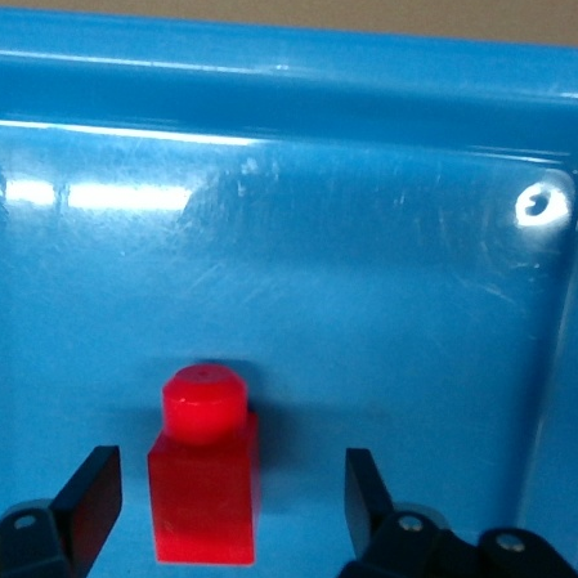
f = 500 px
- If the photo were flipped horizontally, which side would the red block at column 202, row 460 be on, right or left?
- Right.
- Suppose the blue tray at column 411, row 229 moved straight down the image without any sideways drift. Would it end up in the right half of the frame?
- Yes.
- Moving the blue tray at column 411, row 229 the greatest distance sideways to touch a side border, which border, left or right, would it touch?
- Left.
